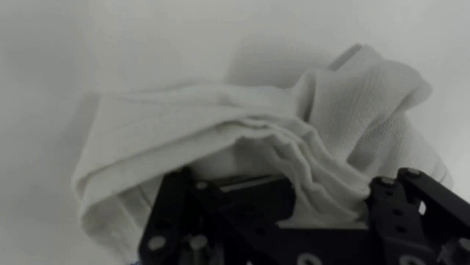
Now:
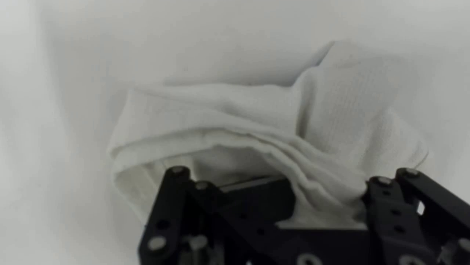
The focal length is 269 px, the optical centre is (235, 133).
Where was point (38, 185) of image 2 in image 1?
out of view
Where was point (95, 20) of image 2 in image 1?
out of view
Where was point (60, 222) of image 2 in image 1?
out of view
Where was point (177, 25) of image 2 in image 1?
out of view
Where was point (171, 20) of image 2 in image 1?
out of view
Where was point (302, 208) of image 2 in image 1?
moved
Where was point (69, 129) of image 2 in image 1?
out of view
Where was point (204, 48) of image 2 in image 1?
out of view
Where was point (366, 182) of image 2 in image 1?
moved
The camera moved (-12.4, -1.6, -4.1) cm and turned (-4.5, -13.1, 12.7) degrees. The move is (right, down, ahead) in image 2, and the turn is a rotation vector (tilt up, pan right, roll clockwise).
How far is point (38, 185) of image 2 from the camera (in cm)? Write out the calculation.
Same point in image 1: out of view, so can't triangulate
Depth by eye ~ 17.4 cm
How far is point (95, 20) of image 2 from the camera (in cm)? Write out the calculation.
Same point in image 1: out of view, so can't triangulate
Depth by eye ~ 13.7 cm
